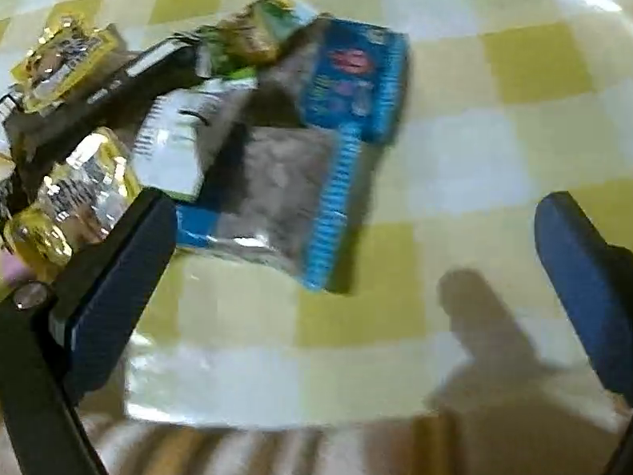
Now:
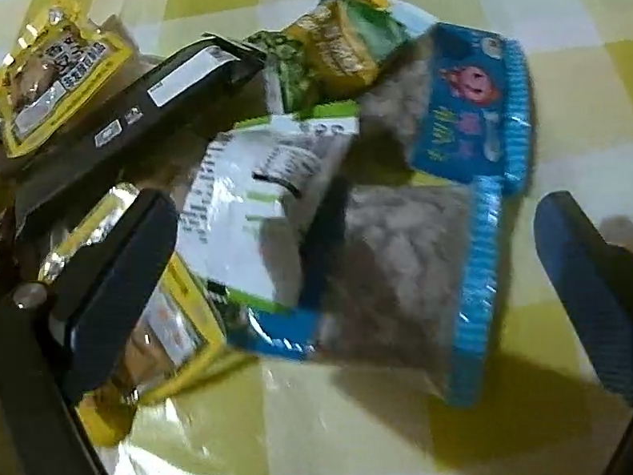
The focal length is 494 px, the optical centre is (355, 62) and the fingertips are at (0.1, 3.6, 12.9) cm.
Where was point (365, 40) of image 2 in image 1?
[271, 29]
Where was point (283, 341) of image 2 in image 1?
[193, 233]
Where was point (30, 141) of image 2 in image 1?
[43, 103]
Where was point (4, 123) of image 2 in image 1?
[24, 95]
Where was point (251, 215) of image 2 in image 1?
[175, 136]
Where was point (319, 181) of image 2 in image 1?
[225, 119]
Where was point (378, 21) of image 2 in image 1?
[280, 15]
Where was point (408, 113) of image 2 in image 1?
[299, 79]
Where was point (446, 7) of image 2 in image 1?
[352, 9]
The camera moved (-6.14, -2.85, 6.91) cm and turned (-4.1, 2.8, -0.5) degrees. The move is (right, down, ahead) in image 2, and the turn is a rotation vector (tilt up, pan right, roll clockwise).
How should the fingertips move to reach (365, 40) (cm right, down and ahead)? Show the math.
In image 1: (271, 29)
Lens distortion: small
Without the rotation = (271, 29) rotated by (4.1, -2.8, 0.5) degrees = (246, -8)
Disparity in x = 246 − 365 = -119 px
Pixels from centre = 246 − 355 = -109 px
Depth = (focal length × move right − pixels from centre × move ahead) / disparity = (494 × (-6.14) − (-109) × 6.91) / (-119) = (-3033.16 − (-753.19)) / (-119) = -2279.97 / (-119) = 19.2 cm
Right of the camera = (x − centre x) × depth / focal length = (365 − 355) × 19.2 / 494 = 0.4 cm
Down from the camera = (y − centre y) × depth / focal length = (40 − 62) × 19.2 / 494 = -0.9 cm
Offset = (right, down, depth) − fingertips = (0.4, -0.9, 19.2) − (0.1, 3.6, 12.9) = (0.3, -4.5, 6.3) cm
Between the fingers? no
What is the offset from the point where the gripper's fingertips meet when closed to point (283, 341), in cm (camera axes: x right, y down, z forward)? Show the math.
In image 1: (193, 233)
Lens distortion: too large to triangulate
Depth by eye ≈ 14.1 cm
Right of the camera ≈ -2.3 cm
Down from the camera ≈ 9.1 cm
Offset = (right, down, depth) − fingertips = (-2.3, 9.1, 14.1) − (0.1, 3.6, 12.9) = (-2.4, 5.5, 1.2) cm
Between the fingers? no
